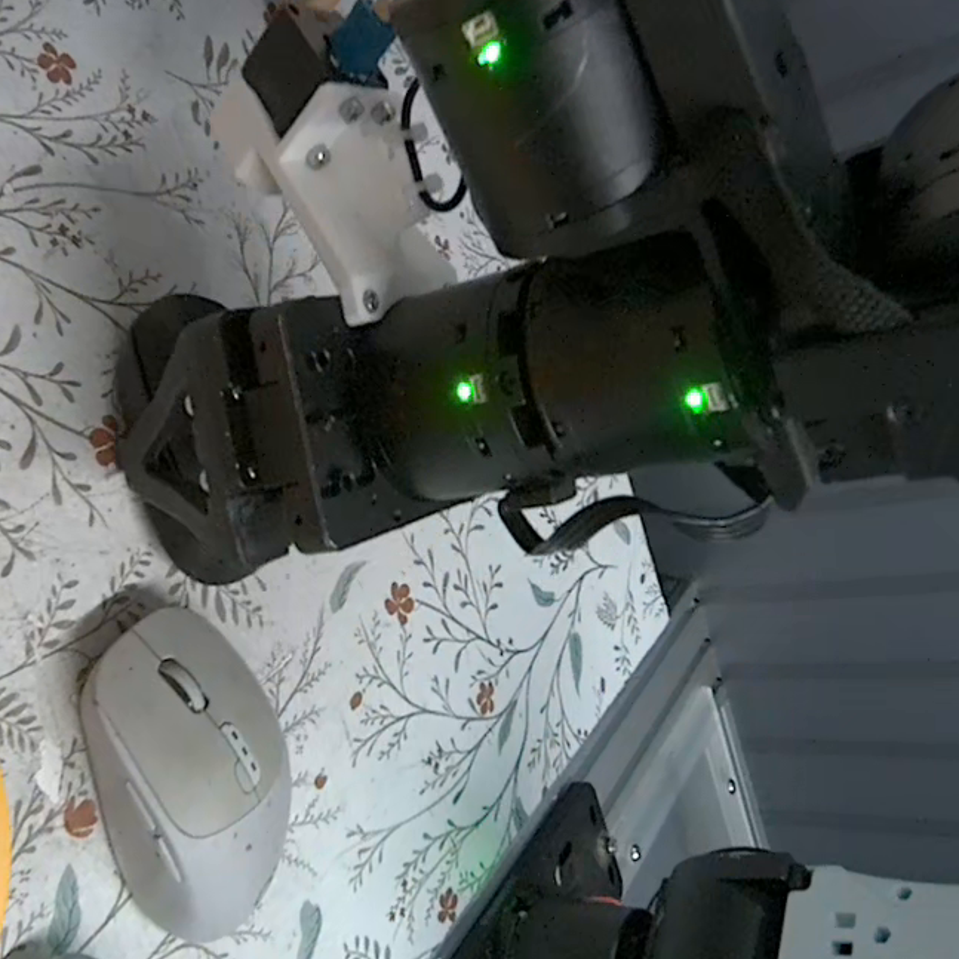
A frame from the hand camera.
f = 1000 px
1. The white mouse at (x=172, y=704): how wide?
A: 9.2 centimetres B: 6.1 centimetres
B
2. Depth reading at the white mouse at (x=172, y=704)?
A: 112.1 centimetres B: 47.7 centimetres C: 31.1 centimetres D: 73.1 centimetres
C
